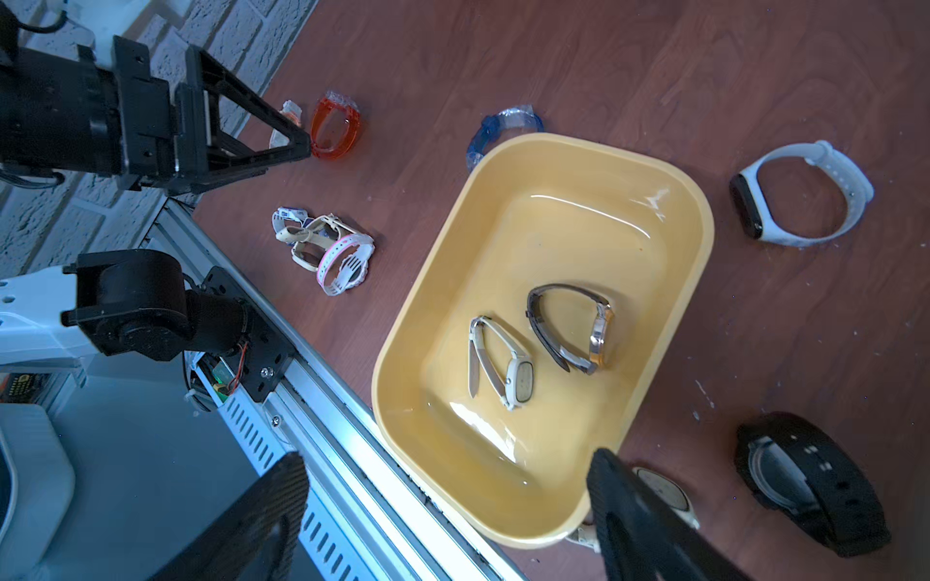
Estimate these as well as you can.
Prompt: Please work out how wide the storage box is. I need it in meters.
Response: 0.165

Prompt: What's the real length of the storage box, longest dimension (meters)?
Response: 0.245

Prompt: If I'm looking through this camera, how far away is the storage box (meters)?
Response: 0.190

